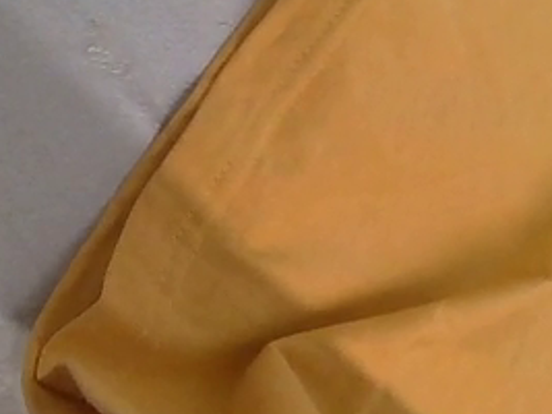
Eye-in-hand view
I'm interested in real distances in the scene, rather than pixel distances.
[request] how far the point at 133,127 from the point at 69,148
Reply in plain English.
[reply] Taking depth into account, the point at 133,127 and the point at 69,148 are 0.019m apart.
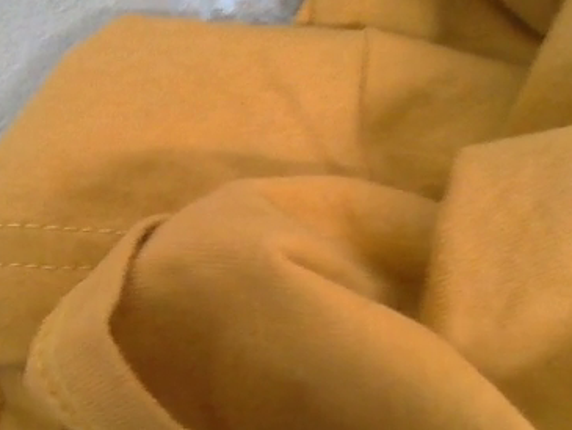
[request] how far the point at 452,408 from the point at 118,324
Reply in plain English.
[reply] Taking depth into account, the point at 452,408 and the point at 118,324 are 0.044m apart.
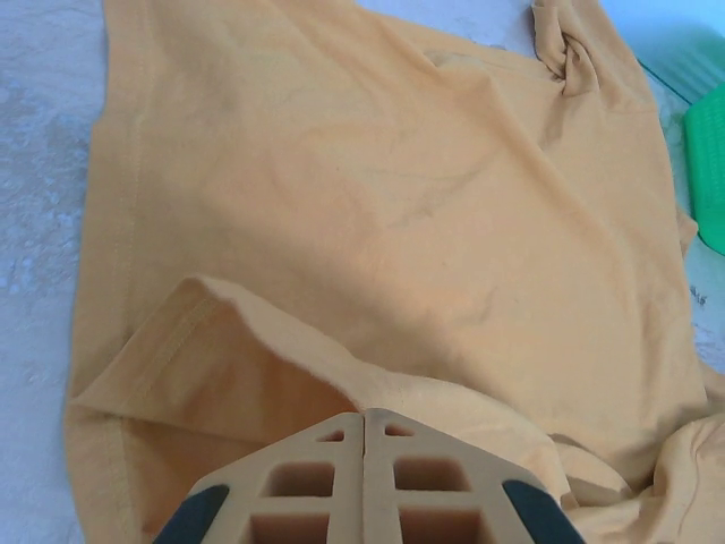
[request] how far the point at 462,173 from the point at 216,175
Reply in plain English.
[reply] Taking depth into account, the point at 462,173 and the point at 216,175 are 0.186m apart.
